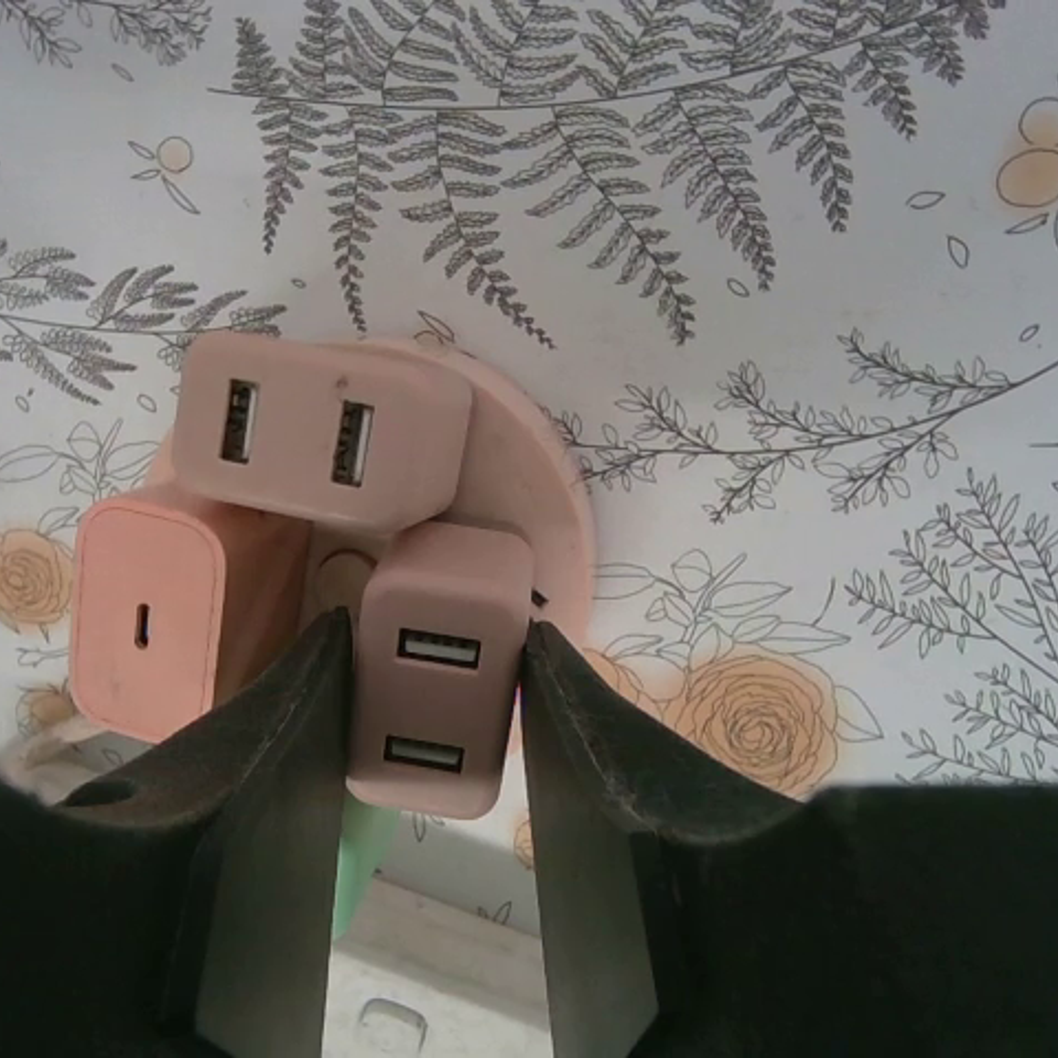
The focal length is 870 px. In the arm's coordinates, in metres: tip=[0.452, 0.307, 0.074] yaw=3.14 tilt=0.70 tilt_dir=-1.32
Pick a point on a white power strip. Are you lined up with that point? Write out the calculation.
White power strip: pixel (430, 979)
Going straight down, the gripper lands at: (437, 637)
Offset right in the picture: about -0.009 m
Offset up in the picture: about -0.095 m
Picture right, in the arm's axes = (cos(yaw), sin(yaw)) = (cos(3.14), sin(3.14)) = (-1.000, 0.002)
Picture up, in the arm's axes = (-sin(yaw), cos(yaw)) = (-0.002, -1.000)
Move = offset right * picture right + offset up * picture up = -0.009 * (-1.000, 0.002) + (-0.095) * (-0.002, -1.000) = (0.009, 0.095) m
Target = tip + move = (0.452, 0.307) + (0.009, 0.095) = (0.461, 0.402) m
Length of the move = sqrt(0.009^2 + 0.095^2) = 0.095 m
Lined up (within 0.02 m)? 0.095 >= 0.02, so no
